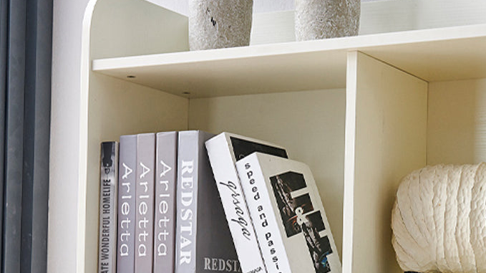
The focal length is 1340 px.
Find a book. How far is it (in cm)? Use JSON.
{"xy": [237, 203], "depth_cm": 183.9}
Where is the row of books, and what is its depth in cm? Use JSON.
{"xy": [210, 218], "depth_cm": 186.3}
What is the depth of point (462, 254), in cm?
176.7
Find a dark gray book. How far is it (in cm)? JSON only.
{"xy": [202, 226], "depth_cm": 184.8}
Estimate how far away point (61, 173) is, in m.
2.299
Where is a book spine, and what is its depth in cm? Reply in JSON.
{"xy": [164, 213], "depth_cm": 186.5}
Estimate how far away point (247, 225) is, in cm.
183.1
